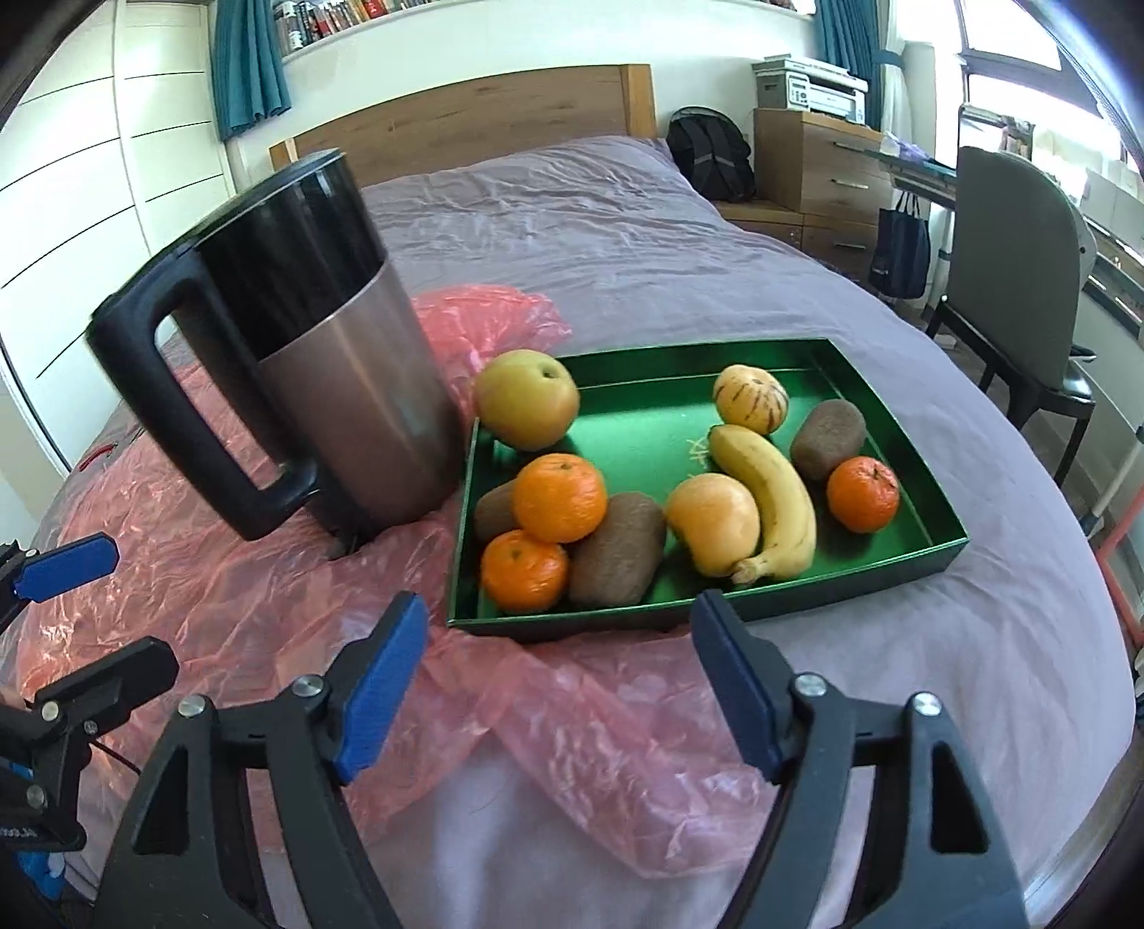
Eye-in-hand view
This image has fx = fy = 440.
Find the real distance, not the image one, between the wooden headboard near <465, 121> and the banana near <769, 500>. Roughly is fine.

~67 in

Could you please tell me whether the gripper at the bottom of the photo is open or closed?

It is open.

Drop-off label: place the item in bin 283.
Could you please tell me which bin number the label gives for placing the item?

The label says the item should go in bin 283.

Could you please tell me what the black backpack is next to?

The black backpack is next to the wooden set of drawers.

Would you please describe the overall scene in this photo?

The photo shows a bedroom with a large bed, and a shallow container of fruit and a big metal and black mug with a handle sit on the bed. Crumpled pink plastic is spread over part of the bedding, and gripper fingers with blue pads are visible in the foreground. In the background there are a headboard, drawers, a backpack and a grey chair.

